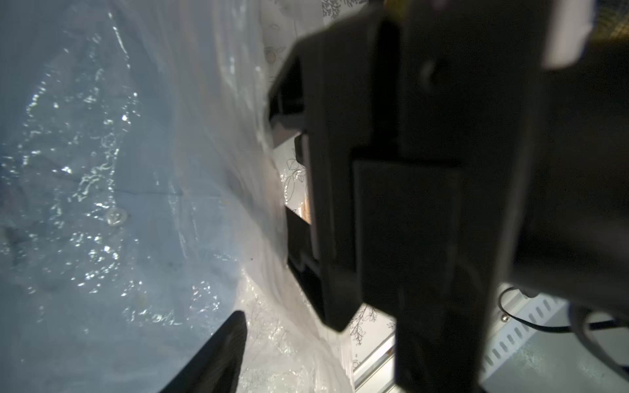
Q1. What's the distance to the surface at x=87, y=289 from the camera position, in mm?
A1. 144 mm

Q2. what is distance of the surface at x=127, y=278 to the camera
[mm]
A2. 152 mm

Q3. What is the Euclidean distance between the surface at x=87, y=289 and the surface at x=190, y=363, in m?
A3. 0.138 m

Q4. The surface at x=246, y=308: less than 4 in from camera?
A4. no

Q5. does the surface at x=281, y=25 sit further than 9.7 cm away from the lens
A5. yes

